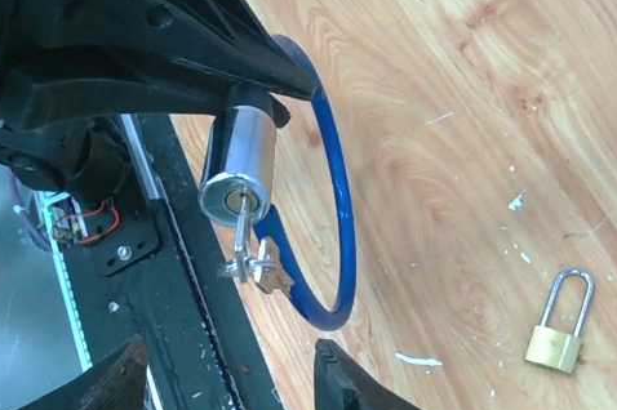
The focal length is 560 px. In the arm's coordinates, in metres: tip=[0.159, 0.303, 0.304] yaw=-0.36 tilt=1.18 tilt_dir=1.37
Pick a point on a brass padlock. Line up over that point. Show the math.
Brass padlock: pixel (554, 346)
Going straight down, the gripper lands at: (385, 408)
Error right in the picture ≈ 0.116 m
Error up in the picture ≈ 0.038 m
Picture right, in the arm's axes = (cos(yaw), sin(yaw)) = (cos(-0.36), sin(-0.36)) = (0.936, -0.352)
Picture up, in the arm's axes = (-sin(yaw), cos(yaw)) = (0.352, 0.936)
Move = error right * picture right + error up * picture up = 0.116 * (0.936, -0.352) + 0.038 * (0.352, 0.936) = (0.122, -0.005) m
Goal = tip + move = (0.159, 0.303) + (0.122, -0.005) = (0.281, 0.298) m
Distance to move = sqrt(0.122^2 + (-0.005)^2) = 0.122 m
Lined up already (within 0.02 m)? 0.122 >= 0.02, so no
